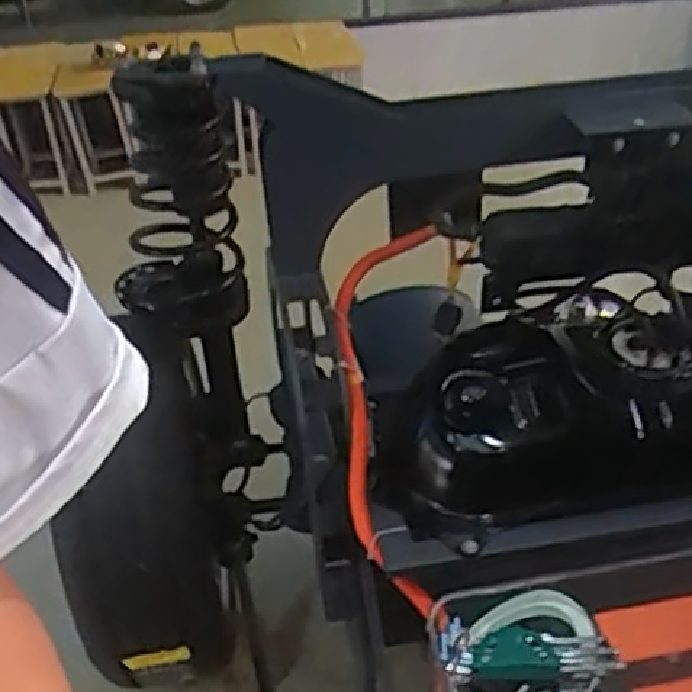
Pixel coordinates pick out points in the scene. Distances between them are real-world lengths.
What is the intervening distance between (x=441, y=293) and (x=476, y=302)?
2.44 inches

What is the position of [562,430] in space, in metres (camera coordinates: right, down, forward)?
(0.259, 0.101, 1.069)

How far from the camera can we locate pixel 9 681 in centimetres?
35.5

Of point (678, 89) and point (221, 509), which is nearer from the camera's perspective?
point (678, 89)

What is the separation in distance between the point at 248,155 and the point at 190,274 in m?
0.21

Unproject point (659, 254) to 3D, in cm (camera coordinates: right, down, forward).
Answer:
(42.2, -12.2, 121.6)

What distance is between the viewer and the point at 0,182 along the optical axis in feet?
1.00

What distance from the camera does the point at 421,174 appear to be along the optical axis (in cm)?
128.4

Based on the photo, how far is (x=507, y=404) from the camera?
1083 mm

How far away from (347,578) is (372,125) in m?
0.63

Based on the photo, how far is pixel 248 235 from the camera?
1.44 m

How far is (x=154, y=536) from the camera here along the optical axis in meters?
1.25

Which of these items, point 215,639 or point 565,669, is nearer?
point 565,669

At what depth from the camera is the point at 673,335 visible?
122.2 cm

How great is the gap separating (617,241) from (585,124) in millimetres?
166

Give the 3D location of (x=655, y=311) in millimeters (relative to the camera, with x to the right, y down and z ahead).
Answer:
(426, -48, 1239)

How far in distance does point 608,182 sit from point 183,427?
704mm

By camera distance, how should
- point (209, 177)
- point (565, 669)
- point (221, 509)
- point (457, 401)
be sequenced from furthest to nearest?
point (221, 509) > point (209, 177) > point (457, 401) > point (565, 669)

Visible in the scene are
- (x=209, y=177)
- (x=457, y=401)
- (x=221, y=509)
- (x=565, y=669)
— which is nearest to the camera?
(x=565, y=669)

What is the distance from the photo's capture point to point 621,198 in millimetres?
1183

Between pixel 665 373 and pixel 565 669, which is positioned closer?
pixel 565 669

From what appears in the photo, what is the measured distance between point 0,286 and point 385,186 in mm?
1036

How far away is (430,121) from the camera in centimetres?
132.0
